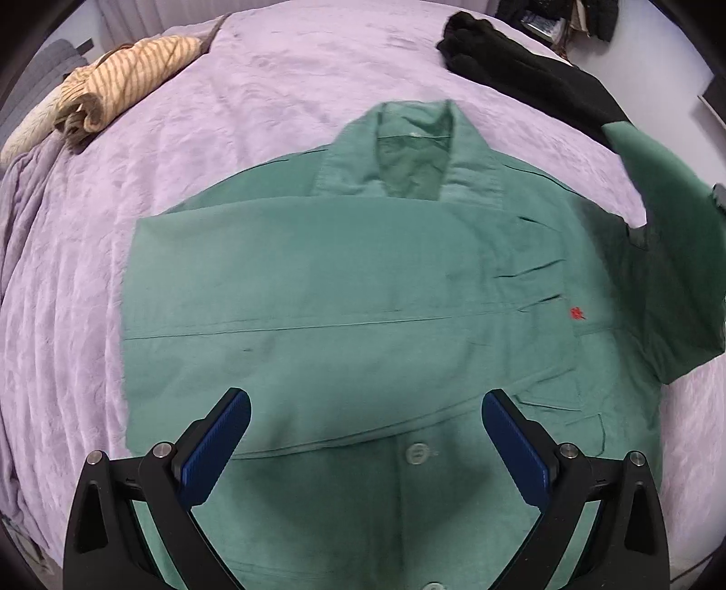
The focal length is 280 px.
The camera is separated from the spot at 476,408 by 7 inches.
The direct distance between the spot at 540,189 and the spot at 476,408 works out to 9 inches.
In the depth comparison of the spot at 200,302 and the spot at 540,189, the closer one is the spot at 200,302.
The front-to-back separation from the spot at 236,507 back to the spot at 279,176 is 3 inches.
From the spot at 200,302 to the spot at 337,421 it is 5 inches.
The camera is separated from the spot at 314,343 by 7 inches.
